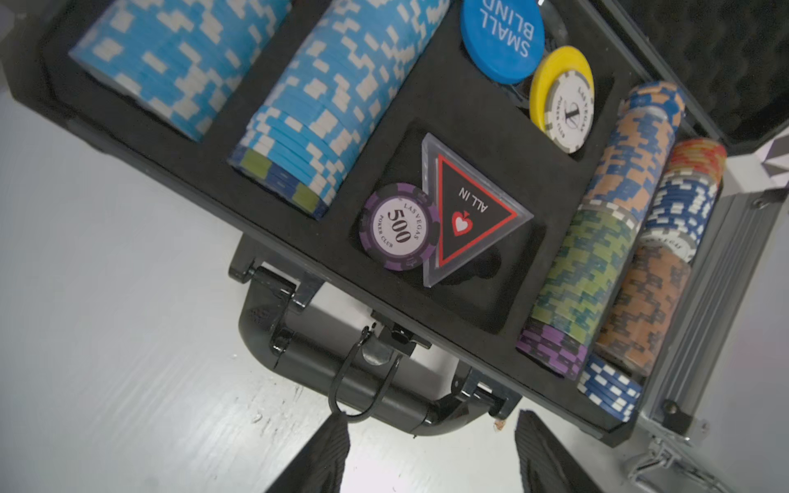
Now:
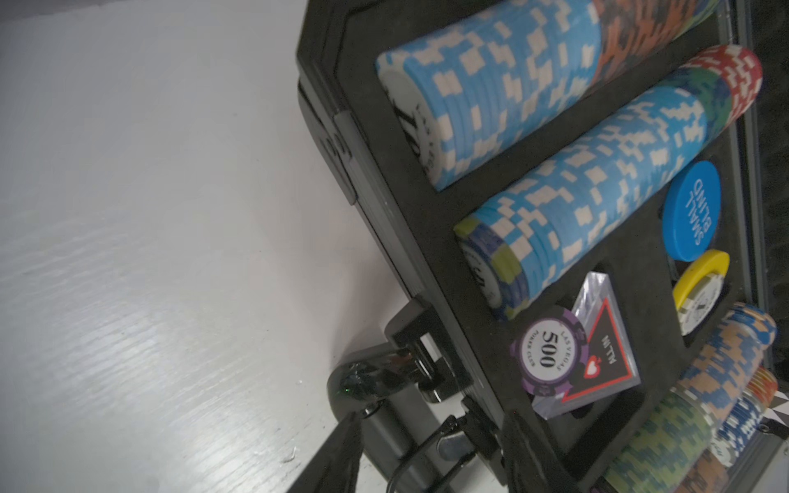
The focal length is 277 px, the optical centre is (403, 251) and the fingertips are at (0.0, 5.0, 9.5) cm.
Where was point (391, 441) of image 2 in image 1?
[320, 366]
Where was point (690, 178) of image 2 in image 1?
out of view
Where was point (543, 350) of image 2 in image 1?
[395, 229]
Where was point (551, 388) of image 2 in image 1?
[417, 257]
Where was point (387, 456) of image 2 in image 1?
[320, 379]
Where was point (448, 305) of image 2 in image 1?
[257, 226]
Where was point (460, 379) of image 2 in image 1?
[309, 282]
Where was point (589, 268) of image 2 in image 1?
[400, 134]
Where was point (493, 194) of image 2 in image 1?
[250, 119]
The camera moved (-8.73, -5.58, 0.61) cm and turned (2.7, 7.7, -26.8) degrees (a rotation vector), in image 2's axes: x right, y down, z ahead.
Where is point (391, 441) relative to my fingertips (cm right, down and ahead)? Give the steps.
In image 1: (320, 366)
Lens distortion: small
With the camera's turn undone = (320, 366) rotated by (-2.7, -7.7, 26.8) degrees = (226, 326)
Parallax in x = 226 - 391 = -165 px
Pixels from centre = 226 - 403 = -177 px
Depth = (focal length * move right - pixels from centre * move ahead) / parallax = (277 * (-8.73) - (-177) * 0.61) / (-165) = (-2418.21 - (-107.97)) / (-165) = -2310.24 / (-165) = 14.0 cm
Right of the camera: about -0.6 cm
Down from the camera: about 9.0 cm
Offset = (right, down, depth) - fingertips = (-0.6, 9.0, 14.0) - (0.0, 5.0, 9.5) = (-0.6, 4.0, 4.5) cm
If I closed now, would that point be between the fingertips? no
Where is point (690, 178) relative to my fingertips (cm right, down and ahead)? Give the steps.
In image 1: out of view, so can't triangulate
Estimated depth: about 15.3 cm
Right of the camera: about 16.0 cm
Down from the camera: about -3.8 cm
Offset = (right, down, depth) - fingertips = (16.0, -3.8, 15.3) - (0.0, 5.0, 9.5) = (16.0, -8.8, 5.8) cm
If I closed now, would that point be between the fingertips? no
